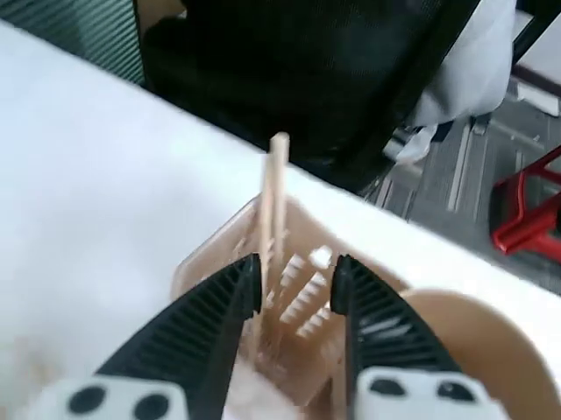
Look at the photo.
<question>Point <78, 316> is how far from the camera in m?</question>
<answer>approx. 0.292 meters</answer>
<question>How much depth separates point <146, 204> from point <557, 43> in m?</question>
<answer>approx. 1.419 meters</answer>
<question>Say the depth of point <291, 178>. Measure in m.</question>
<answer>approx. 0.395 meters</answer>
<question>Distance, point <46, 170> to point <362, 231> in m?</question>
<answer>approx. 0.287 meters</answer>
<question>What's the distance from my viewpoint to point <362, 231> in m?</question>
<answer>approx. 0.379 meters</answer>
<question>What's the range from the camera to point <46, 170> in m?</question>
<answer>approx. 0.344 meters</answer>
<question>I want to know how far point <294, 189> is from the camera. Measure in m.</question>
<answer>approx. 0.389 meters</answer>
